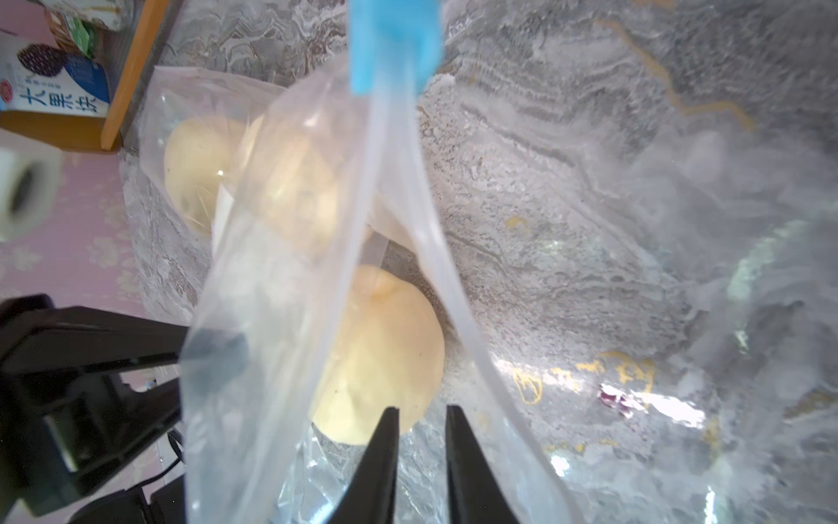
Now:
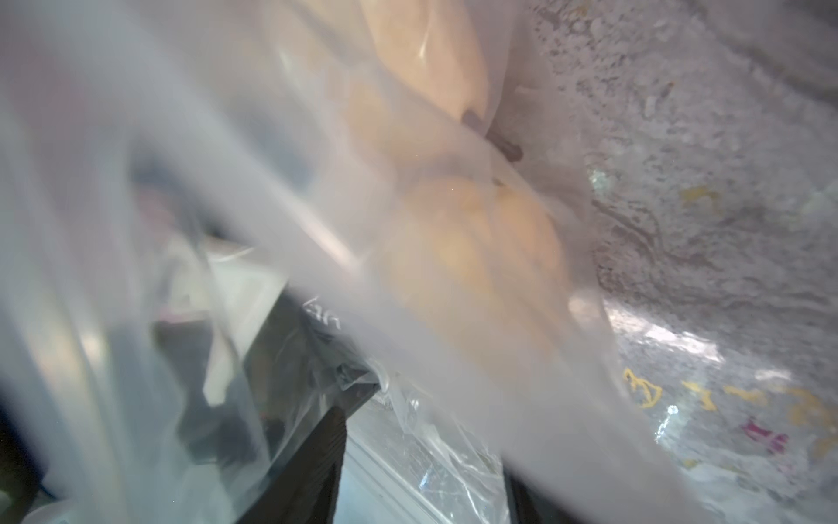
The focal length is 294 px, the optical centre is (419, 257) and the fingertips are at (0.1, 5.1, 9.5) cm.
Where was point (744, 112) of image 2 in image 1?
[520, 168]
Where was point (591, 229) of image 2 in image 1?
[464, 259]
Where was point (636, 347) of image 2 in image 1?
[515, 348]
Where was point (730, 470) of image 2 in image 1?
[606, 443]
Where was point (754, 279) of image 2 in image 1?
[562, 273]
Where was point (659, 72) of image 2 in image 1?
[473, 152]
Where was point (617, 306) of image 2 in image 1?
[494, 316]
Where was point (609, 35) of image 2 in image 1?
[443, 135]
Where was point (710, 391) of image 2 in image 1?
[569, 371]
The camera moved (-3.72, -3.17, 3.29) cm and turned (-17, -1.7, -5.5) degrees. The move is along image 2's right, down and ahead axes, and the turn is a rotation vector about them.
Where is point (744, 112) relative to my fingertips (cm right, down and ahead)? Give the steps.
Same point in image 1: (520, 168)
Lens distortion: small
Corrected for the turn = (520, 168) rotated by (17, 1.7, 5.5) degrees = (560, 71)
Shift in x = 560 - 744 = -184 px
Pixels from centre = 560 - 419 = 141 px
Depth = (focal length * move right - pixels from centre * move ahead) / shift = (294 * (-3.72) - 141 * 3.29) / (-184) = (-1093.68 - 463.89) / (-184) = -1557.57 / (-184) = 8.5 cm
Right of the camera ≈ 9.5 cm
Down from the camera ≈ -3.9 cm
Offset = (right, down, depth) - fingertips = (9.5, -3.9, 8.5) - (0.1, 5.1, 9.5) = (9.4, -9.0, -1.0) cm
Would closing now pinch that exact spot? no
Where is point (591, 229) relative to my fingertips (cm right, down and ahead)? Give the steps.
Same point in image 1: (464, 259)
Lens distortion: small
Corrected for the turn = (464, 259) rotated by (17, 1.7, 5.5) degrees = (479, 174)
Shift in x = 479 - 591 = -112 px
Pixels from centre = 479 - 419 = 60 px
Depth = (focal length * move right - pixels from centre * move ahead) / shift = (294 * (-3.72) - 60 * 3.29) / (-112) = (-1093.68 - 197.4) / (-112) = -1291.08 / (-112) = 11.5 cm
Right of the camera = (x - centre x) * depth / focal length = (591 - 419) * 11.5 / 294 = 6.7 cm
Down from the camera = (y - centre y) * depth / focal length = (229 - 257) * 11.5 / 294 = -1.1 cm
Offset = (right, down, depth) - fingertips = (6.7, -1.1, 11.5) - (0.1, 5.1, 9.5) = (6.6, -6.2, 2.0) cm
Would closing now pinch that exact spot? no
